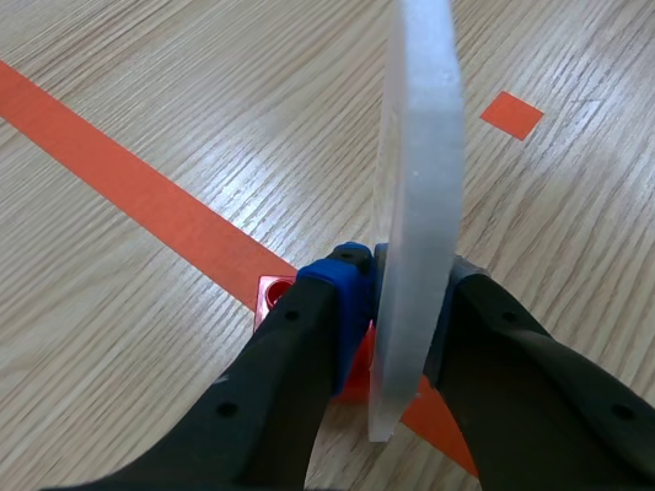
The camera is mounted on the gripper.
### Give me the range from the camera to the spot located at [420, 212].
~7 centimeters

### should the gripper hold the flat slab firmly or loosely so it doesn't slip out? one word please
firmly

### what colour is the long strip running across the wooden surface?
orange-red

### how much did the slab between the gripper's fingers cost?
can't tell from the photo

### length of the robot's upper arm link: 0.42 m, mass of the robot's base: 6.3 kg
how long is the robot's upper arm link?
0.42 m

